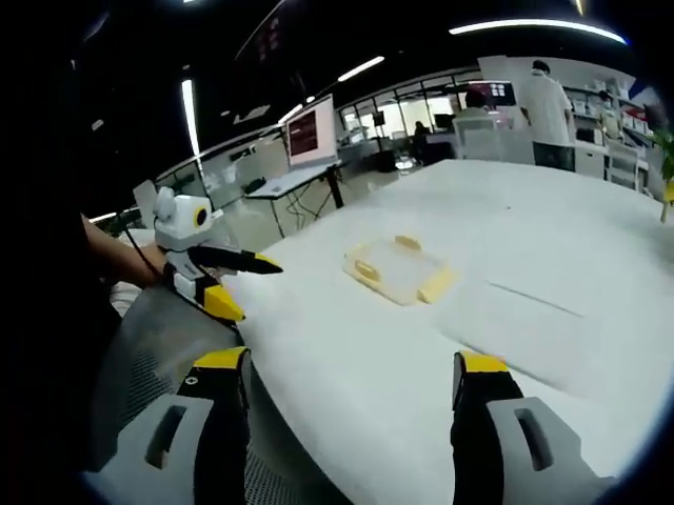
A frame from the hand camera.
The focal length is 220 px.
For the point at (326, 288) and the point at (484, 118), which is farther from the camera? The point at (484, 118).
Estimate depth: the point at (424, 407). ~163 mm.
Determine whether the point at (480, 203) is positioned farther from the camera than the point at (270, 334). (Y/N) Y.
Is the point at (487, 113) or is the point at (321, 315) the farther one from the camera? The point at (487, 113).
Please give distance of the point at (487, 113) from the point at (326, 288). ~2350 mm.
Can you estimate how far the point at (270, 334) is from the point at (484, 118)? ~2334 mm.
